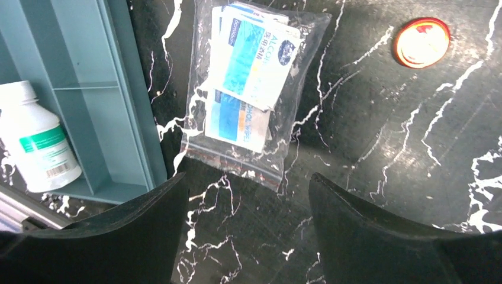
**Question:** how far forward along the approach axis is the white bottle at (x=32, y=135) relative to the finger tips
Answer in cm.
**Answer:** 7.1 cm

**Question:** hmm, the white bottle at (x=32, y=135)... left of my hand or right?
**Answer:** Left

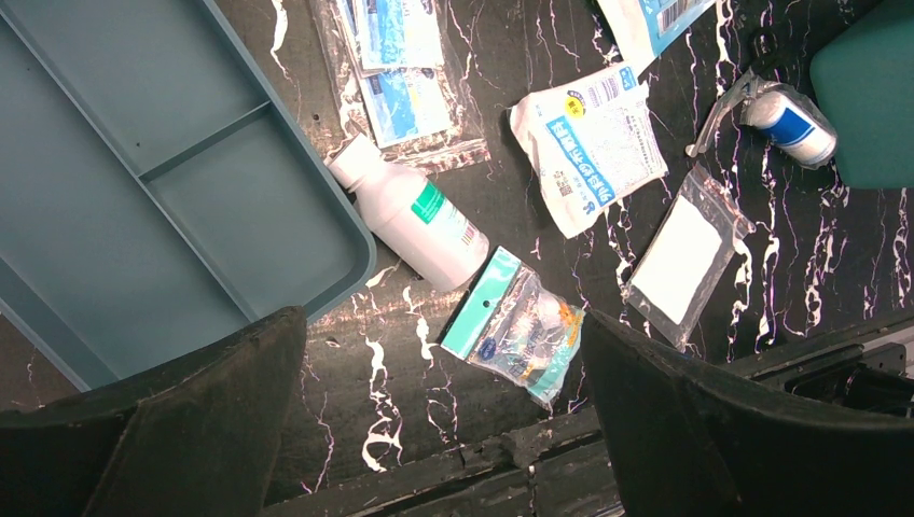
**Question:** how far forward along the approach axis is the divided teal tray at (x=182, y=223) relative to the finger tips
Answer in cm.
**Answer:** 9.4 cm

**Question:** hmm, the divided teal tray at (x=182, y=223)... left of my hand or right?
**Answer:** Left

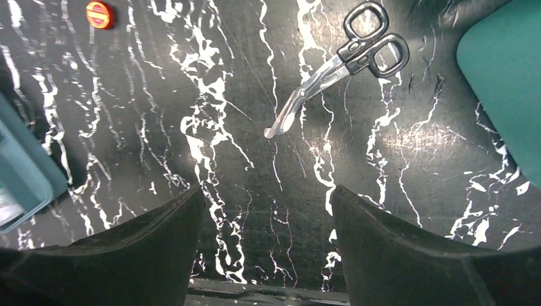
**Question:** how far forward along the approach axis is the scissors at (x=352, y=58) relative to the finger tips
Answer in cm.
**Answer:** 13.0 cm

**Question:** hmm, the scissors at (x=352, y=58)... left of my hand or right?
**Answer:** Right

